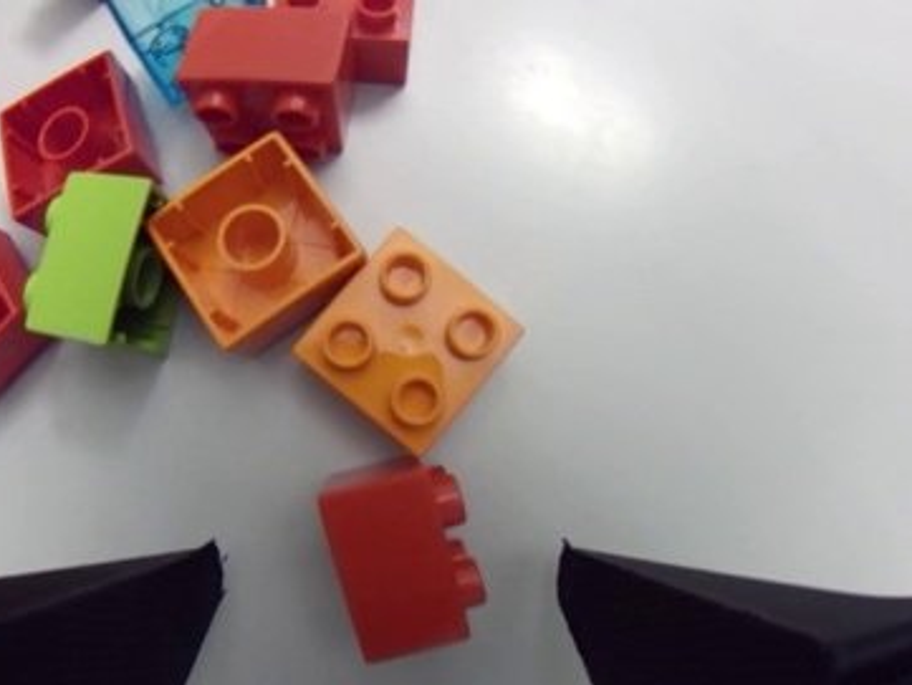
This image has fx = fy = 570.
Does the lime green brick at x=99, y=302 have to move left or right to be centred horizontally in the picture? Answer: right
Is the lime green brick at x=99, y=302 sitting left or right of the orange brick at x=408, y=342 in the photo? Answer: left
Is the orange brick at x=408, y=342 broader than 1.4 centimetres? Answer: yes
